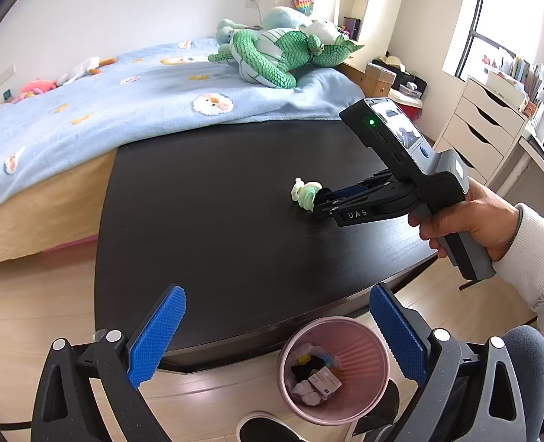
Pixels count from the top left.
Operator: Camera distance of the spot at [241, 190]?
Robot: about 31.7 centimetres
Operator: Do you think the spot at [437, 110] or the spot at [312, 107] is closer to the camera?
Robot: the spot at [312, 107]
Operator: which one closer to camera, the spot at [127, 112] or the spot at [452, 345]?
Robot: the spot at [452, 345]
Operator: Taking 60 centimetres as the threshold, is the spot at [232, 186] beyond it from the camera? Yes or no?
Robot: no
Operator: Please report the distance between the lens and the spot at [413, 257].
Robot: about 27.5 centimetres
